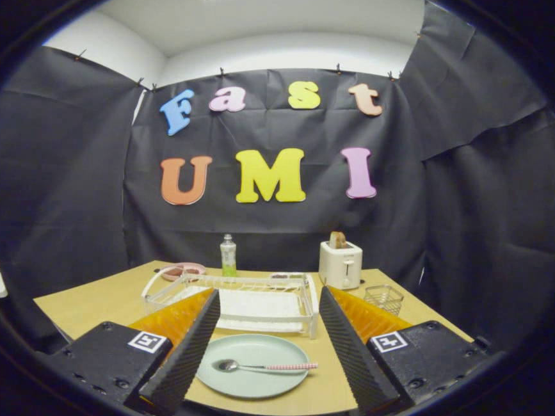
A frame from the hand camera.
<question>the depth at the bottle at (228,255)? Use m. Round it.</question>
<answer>0.74</answer>
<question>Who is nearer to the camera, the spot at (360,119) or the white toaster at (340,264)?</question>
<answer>white toaster at (340,264)</answer>
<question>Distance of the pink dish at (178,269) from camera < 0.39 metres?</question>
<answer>nope</answer>
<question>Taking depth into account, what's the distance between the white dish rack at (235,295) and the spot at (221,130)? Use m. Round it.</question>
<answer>0.96</answer>
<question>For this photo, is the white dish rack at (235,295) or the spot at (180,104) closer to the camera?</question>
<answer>white dish rack at (235,295)</answer>
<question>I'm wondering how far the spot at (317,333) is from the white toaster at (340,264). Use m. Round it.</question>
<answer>0.32</answer>
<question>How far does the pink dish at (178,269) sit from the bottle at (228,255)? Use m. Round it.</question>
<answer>0.25</answer>
